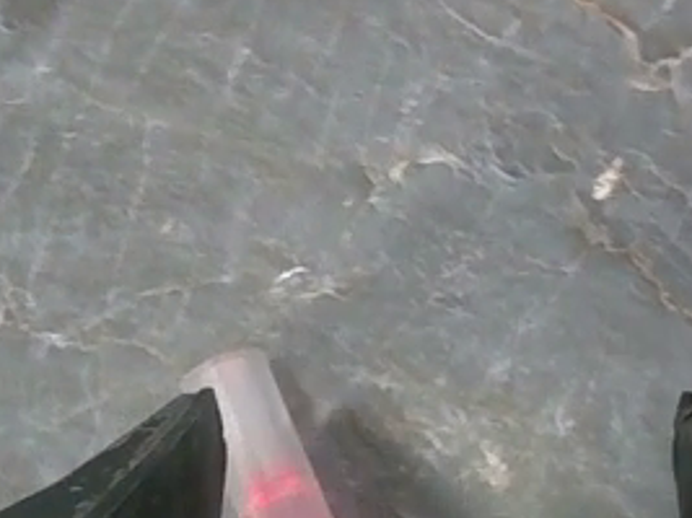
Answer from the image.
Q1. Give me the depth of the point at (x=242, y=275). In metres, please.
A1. approx. 0.183 m

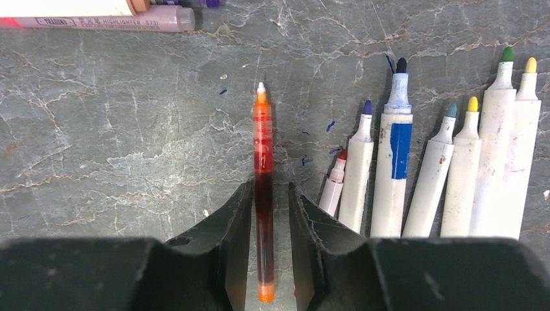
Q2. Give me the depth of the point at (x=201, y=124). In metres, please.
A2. approx. 0.147 m

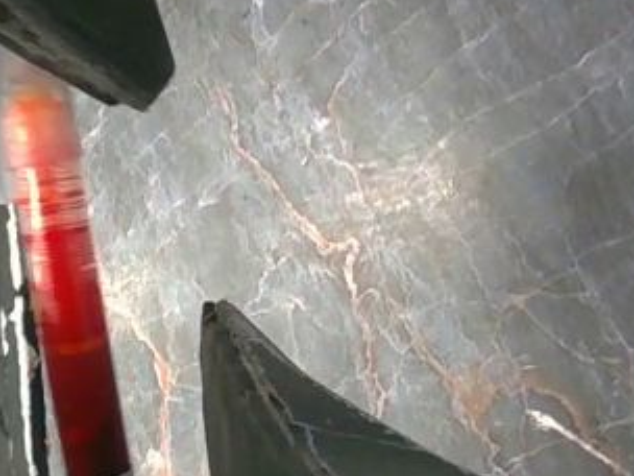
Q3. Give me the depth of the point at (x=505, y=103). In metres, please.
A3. approx. 0.223 m

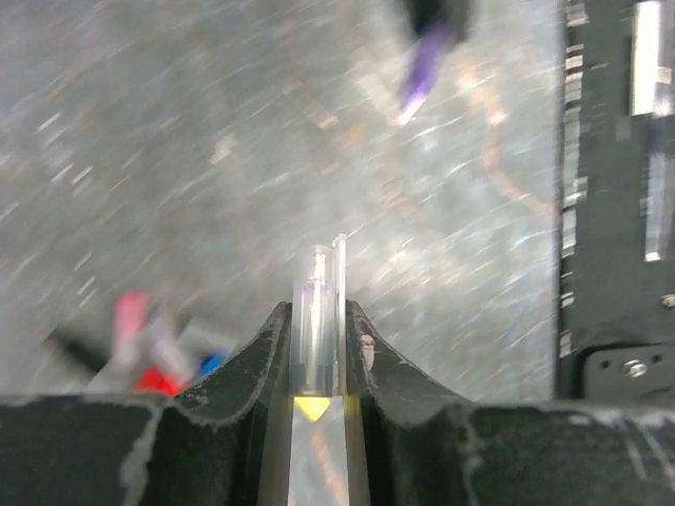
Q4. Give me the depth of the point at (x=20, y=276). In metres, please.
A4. approx. 0.242 m

